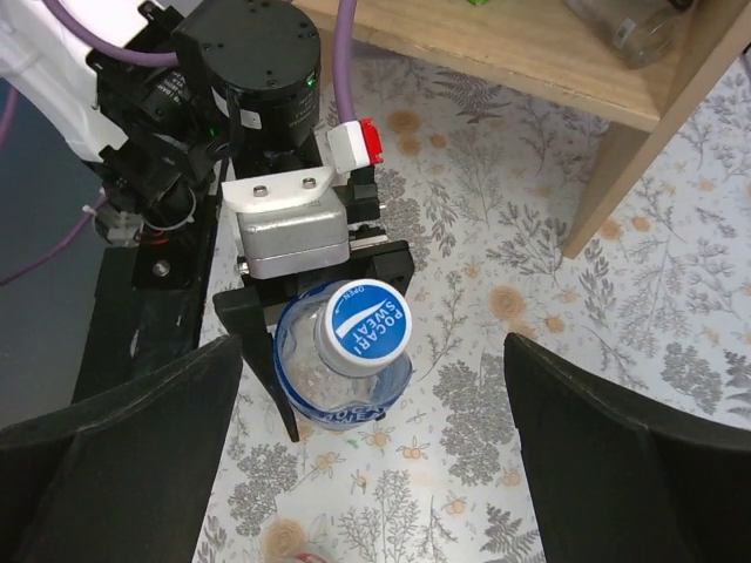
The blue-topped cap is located 6 mm from the end effector's fingertips.
